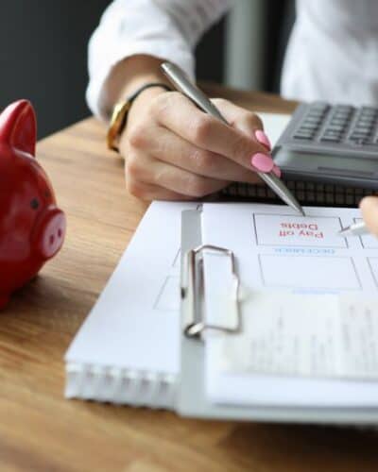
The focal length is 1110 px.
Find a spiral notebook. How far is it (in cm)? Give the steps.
Pixel: (135, 321)
Endpoints: (111, 400), (171, 204)
Span in the image = sqrt((171 - 111)^2 + (400 - 204)^2) = 205 px
True span ≈ 11.3 cm
Depth = focal length * true span / span in the image = 1110 * 11.3 / 205 = 61.2 cm
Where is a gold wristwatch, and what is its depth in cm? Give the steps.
Pixel: (123, 114)
Endpoints: (107, 142), (151, 82)
Span in the image = sqrt((151 - 107)^2 + (142 - 82)^2) = 74 px
True span ≈ 5.8 cm
Depth = focal length * true span / span in the image = 1110 * 5.8 / 74 = 87.0 cm
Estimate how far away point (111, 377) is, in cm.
58.4
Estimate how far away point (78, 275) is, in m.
0.690
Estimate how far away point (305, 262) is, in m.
0.657
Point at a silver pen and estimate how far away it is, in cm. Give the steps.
Pixel: (214, 111)
Endpoints: (164, 62), (304, 215)
Span in the image = sqrt((304 - 164)^2 + (215 - 62)^2) = 207 px
True span ≈ 14.4 cm
Depth = focal length * true span / span in the image = 1110 * 14.4 / 207 = 77.2 cm
